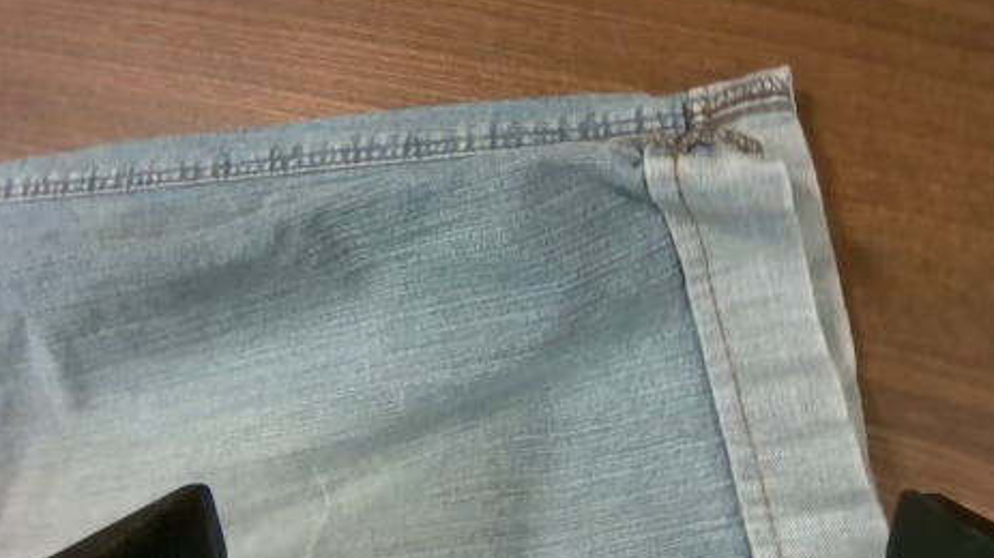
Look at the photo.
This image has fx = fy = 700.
the hem at <761, 357> offset from the fingertips along pointing direction	105 millimeters.
the hem at <761, 357> horizontal side vs hand	Right.
